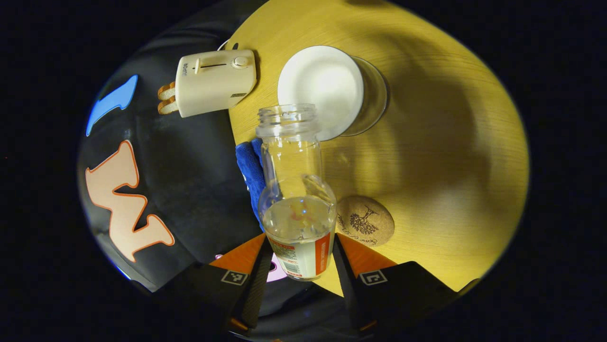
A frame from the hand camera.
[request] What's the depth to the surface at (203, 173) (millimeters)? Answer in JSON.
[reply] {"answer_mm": 389}
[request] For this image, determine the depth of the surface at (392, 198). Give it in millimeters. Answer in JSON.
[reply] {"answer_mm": 135}
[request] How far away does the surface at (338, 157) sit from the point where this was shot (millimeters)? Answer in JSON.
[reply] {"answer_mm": 174}
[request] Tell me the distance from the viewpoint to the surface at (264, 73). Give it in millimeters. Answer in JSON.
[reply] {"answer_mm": 222}
